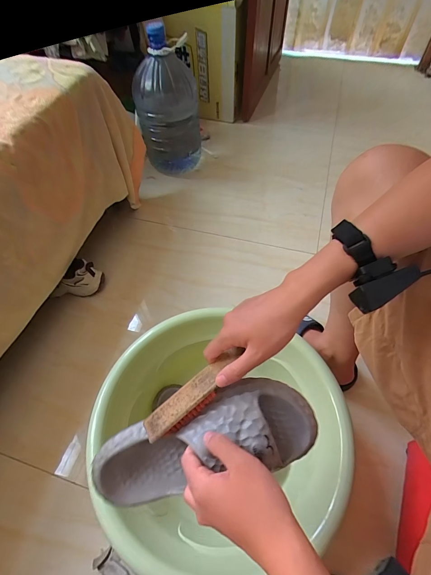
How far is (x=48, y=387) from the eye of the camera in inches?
30.23

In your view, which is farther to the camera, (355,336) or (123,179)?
(123,179)

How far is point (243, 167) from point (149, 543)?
1259 millimetres

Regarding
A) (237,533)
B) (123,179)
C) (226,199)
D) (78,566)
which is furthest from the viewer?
(226,199)

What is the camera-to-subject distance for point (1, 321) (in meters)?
0.687

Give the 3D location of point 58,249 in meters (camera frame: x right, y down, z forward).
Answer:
(-0.447, -0.107, 0.841)

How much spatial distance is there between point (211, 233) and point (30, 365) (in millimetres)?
699

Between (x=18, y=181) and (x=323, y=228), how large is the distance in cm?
91.5

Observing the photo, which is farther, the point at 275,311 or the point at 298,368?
the point at 298,368

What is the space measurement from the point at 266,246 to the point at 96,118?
653mm

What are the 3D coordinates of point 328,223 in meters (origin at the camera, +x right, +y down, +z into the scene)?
(0.405, -0.228, 1.062)

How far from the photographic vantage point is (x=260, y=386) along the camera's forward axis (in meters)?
0.375

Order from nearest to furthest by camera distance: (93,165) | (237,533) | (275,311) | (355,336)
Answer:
(237,533), (275,311), (355,336), (93,165)

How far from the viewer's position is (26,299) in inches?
29.83

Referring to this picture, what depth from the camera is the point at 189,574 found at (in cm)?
43.8

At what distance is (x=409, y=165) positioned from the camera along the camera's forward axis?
384 millimetres

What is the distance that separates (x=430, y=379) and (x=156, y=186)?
1.204m

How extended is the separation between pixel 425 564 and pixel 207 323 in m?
0.489

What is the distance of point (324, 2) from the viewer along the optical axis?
2.054 metres

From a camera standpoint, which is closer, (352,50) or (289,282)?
(289,282)

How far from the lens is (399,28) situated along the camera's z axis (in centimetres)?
198.1

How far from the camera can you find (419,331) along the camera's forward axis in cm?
38.7

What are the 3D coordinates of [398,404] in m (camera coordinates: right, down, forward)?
(0.266, 0.170, 0.429)
